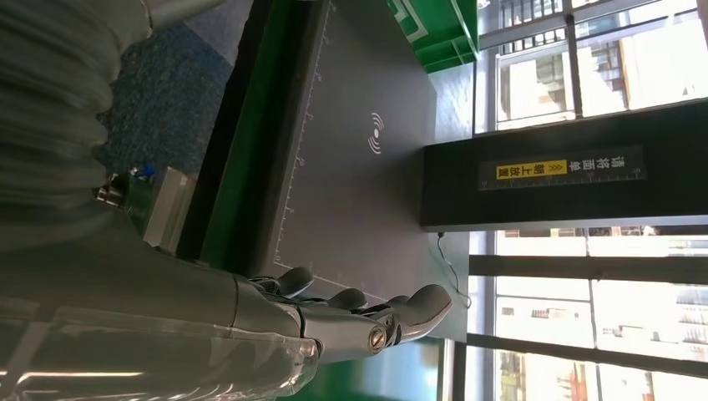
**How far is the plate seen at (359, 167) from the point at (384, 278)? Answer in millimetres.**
approx. 151 mm

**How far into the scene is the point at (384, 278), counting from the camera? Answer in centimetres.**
approx. 47.0 cm

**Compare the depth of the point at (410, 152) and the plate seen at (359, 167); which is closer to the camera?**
the plate seen at (359, 167)

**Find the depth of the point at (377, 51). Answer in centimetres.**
approx. 48.4 cm

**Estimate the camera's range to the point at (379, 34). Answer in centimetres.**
approx. 49.1 cm

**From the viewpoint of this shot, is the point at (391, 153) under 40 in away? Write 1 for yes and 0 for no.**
1

